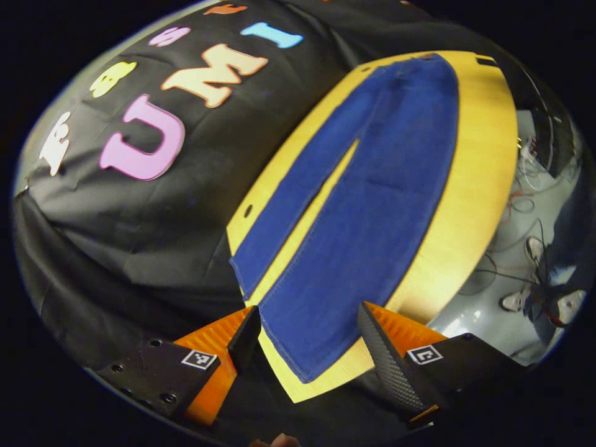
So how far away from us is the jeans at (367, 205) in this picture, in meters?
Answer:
Maybe 0.276 m.
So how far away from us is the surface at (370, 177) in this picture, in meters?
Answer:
Maybe 0.293 m.
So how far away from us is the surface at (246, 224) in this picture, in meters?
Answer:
Maybe 0.653 m.
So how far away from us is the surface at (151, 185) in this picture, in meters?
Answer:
Maybe 0.597 m.
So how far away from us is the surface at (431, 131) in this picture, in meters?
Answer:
Maybe 0.220 m.
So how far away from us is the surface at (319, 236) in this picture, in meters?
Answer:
Maybe 0.330 m.
